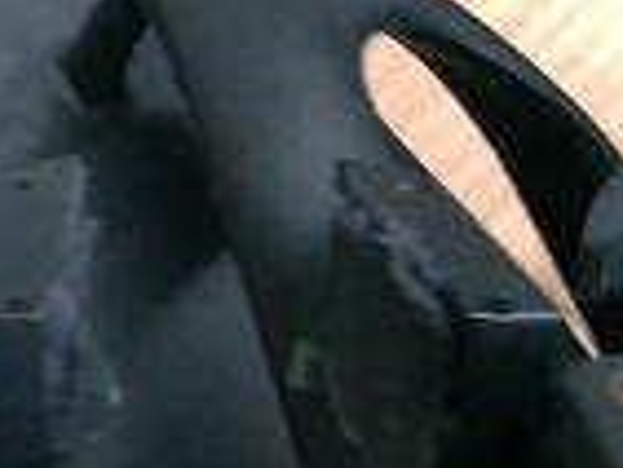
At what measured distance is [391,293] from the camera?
0.087 meters

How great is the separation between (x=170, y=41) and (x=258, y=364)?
0.055 meters

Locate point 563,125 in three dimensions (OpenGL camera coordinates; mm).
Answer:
(38, 17, -160)

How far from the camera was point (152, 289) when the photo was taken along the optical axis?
0.510 ft

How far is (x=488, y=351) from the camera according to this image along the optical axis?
0.254 feet

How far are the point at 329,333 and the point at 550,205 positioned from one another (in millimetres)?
79

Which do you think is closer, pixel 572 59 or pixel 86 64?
pixel 86 64

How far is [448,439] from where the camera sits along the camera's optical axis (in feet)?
0.263

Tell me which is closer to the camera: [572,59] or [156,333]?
[156,333]

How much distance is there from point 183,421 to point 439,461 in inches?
2.92

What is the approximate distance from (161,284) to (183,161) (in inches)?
0.95

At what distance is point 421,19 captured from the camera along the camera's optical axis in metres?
0.150

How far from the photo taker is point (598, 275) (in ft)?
0.474

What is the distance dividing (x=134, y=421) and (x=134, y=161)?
0.046 m

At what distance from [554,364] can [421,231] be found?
0.70 inches

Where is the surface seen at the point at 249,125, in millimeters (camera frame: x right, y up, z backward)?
(-9, 14, -127)

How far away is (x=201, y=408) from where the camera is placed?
150mm

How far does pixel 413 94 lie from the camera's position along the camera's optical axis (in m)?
0.231

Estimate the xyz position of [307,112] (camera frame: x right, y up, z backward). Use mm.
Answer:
(-1, 16, -129)

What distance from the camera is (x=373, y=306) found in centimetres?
9.1
